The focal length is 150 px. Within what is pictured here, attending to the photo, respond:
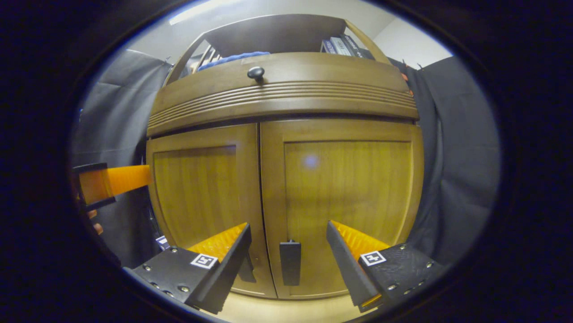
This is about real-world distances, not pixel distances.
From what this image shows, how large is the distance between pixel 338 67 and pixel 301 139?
15.9 cm

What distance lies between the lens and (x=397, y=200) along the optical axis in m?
0.173

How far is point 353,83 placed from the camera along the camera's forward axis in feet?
0.555

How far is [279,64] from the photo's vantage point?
179mm

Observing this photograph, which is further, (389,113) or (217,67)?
(217,67)

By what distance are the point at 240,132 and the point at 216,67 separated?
17.5cm

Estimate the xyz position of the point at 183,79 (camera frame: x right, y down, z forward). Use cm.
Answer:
(-22.2, -20.9, 19.2)

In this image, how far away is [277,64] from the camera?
0.180 meters

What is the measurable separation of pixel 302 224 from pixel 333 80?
0.241m

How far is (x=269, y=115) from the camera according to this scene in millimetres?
183

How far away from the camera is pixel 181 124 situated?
0.185m

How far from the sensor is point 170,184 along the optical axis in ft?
0.656

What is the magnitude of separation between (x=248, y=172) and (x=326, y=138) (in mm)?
113

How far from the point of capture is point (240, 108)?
7.01 inches

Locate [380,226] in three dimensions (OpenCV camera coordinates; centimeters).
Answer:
(15.4, 11.4, 17.9)

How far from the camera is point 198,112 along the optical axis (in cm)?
18.4

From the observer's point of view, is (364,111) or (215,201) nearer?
(364,111)

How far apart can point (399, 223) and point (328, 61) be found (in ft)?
1.121

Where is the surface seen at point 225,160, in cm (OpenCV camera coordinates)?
(-8.6, -0.8, 18.8)

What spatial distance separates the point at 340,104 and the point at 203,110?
0.204 metres
